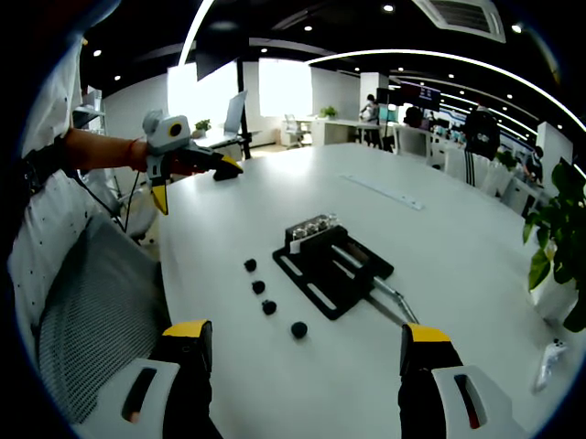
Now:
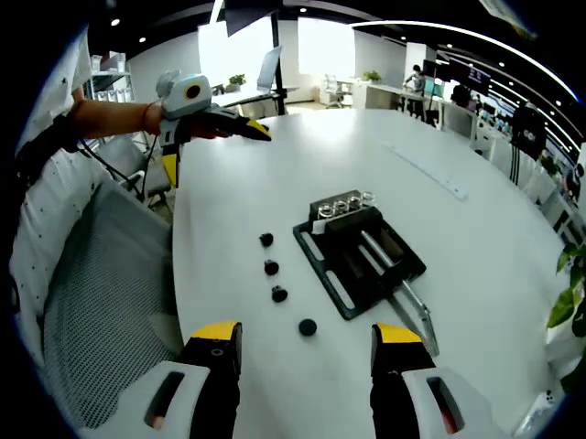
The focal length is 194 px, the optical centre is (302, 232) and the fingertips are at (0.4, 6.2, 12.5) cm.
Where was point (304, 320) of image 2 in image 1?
[295, 323]
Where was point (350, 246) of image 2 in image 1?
[324, 262]
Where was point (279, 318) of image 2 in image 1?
[272, 327]
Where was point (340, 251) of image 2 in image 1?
[316, 267]
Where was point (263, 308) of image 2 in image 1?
[256, 320]
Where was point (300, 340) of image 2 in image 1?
[293, 342]
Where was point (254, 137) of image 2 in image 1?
[227, 174]
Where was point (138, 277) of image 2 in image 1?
[133, 306]
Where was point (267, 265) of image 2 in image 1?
[255, 285]
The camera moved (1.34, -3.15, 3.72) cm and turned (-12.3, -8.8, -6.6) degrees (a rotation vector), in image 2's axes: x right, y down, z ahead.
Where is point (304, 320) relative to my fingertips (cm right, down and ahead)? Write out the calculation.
Same point in image 1: (295, 323)
Lens distortion: small
Without the rotation = (295, 323) rotated by (12.3, 8.8, 6.6) degrees = (317, 277)
Shift in y = 277 - 320 = -43 px
Pixels from centre = 277 - 232 = 45 px
Depth = (focal length · move down - pixels from centre · move ahead) / shift = (194 · (-3.15) - 45 · 3.72) / (-43) = (-611.1 - 167.4) / (-43) = -778.5 / (-43) = 18.1 cm
Right of the camera ≈ 0.2 cm
Down from the camera ≈ 8.8 cm
From the fingertips = (right, down, depth) - fingertips = (0.2, 8.8, 18.1) - (0.4, 6.2, 12.5) = (-0.2, 2.6, 5.6) cm
Would closing now pinch that exact spot? no
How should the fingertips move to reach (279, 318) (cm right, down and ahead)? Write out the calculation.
Same point in image 1: (272, 327)
Lens distortion: small
Without the rotation = (272, 327) rotated by (12.3, 8.8, 6.6) degrees = (296, 277)
Shift in y = 277 - 318 = -41 px
Pixels from centre = 277 - 232 = 45 px
Depth = (focal length · move down - pixels from centre · move ahead) / shift = (194 · (-3.15) - 45 · 3.72) / (-41) = (-611.1 - 167.4) / (-41) = -778.5 / (-41) = 19.0 cm
Right of the camera ≈ -2.4 cm
Down from the camera ≈ 9.1 cm
From the fingertips = (right, down, depth) - fingertips = (-2.4, 9.1, 19.0) - (0.4, 6.2, 12.5) = (-2.8, 2.9, 6.5) cm
Would closing now pinch that exact spot? no
